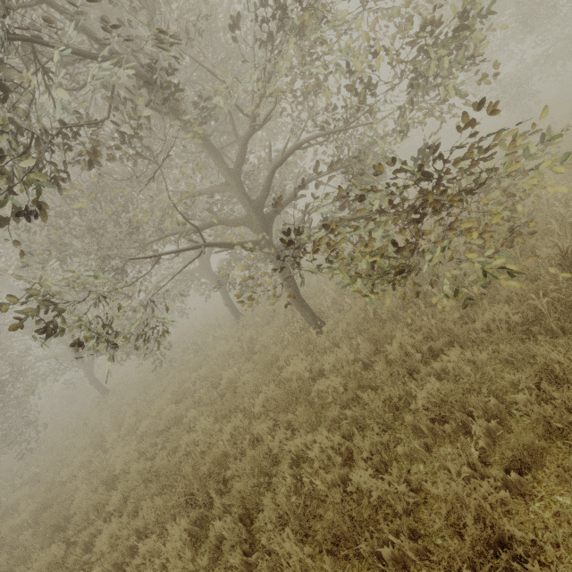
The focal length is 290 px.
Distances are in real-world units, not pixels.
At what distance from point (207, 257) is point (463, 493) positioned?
1123 cm

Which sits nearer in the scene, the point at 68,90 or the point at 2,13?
the point at 2,13

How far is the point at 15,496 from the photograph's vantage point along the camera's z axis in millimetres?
9438

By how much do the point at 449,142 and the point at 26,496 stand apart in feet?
110

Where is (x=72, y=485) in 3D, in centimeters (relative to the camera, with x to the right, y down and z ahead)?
(-569, 533, 763)

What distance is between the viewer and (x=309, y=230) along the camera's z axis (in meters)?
5.68

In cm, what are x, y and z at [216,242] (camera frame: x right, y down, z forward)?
(-143, -90, 591)

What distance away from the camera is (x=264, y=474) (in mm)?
4461

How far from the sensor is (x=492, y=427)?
3.12m

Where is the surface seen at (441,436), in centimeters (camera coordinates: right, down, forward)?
(191, 185, 351)

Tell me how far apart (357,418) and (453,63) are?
206 inches

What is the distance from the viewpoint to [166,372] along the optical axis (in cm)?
1330

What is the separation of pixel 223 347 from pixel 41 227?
6.23 metres

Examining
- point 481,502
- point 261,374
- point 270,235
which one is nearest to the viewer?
point 481,502

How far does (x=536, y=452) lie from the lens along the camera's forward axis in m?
2.62

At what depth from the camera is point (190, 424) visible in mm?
6996

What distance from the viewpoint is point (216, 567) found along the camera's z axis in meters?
3.48

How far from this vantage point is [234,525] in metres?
3.82

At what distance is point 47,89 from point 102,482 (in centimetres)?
805

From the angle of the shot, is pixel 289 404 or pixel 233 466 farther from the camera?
pixel 289 404

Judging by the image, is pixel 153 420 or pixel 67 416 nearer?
pixel 153 420

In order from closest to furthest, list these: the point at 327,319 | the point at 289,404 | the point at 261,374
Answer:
the point at 289,404 → the point at 261,374 → the point at 327,319
